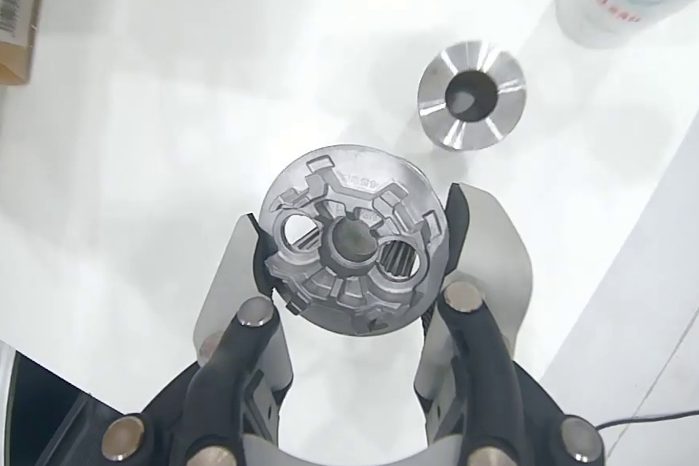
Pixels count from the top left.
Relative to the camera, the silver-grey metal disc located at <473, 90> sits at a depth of 14 cm.
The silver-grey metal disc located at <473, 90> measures 4 cm across.
